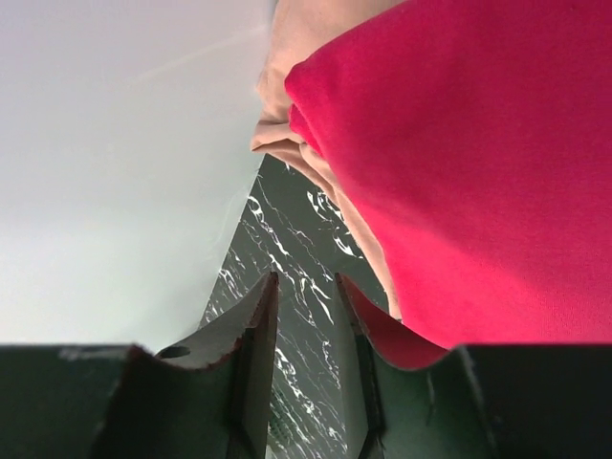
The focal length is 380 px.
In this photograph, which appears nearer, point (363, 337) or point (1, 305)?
point (363, 337)

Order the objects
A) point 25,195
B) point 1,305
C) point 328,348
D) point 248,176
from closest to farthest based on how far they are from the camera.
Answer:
point 25,195 < point 1,305 < point 248,176 < point 328,348

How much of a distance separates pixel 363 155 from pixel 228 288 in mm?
545

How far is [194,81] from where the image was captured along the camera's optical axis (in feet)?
0.867

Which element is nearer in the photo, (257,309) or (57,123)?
(257,309)

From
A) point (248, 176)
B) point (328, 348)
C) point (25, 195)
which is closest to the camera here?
point (25, 195)

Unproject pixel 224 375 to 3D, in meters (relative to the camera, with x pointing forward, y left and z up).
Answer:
(0.061, 0.014, -0.023)

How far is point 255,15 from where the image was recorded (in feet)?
0.820

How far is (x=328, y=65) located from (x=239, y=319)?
109 millimetres

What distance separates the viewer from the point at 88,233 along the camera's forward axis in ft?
1.088

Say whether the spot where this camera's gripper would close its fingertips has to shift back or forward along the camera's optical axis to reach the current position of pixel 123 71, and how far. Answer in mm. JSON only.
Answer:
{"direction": "forward", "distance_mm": 72}

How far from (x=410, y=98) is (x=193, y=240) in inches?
15.75

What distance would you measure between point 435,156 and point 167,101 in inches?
7.85

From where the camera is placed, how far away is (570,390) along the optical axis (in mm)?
32

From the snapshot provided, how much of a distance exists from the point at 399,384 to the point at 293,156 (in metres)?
0.232

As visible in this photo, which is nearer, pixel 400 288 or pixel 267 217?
pixel 400 288

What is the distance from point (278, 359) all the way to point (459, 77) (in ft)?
1.817

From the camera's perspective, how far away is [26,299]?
1.154 feet

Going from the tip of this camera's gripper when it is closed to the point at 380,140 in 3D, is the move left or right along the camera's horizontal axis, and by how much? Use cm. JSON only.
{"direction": "right", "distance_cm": 3.1}

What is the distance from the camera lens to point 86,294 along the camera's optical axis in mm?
421

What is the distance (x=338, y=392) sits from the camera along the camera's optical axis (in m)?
0.496

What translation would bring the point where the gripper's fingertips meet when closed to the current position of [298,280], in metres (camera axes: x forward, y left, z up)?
(0.315, 0.012, -0.039)

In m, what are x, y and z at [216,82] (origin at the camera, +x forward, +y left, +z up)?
(0.279, 0.070, 0.113)

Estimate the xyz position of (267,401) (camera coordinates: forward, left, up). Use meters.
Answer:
(0.119, 0.014, -0.053)

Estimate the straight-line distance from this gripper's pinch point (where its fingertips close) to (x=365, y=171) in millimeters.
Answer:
57

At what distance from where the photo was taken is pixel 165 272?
516 millimetres

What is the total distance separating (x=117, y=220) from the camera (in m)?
0.343
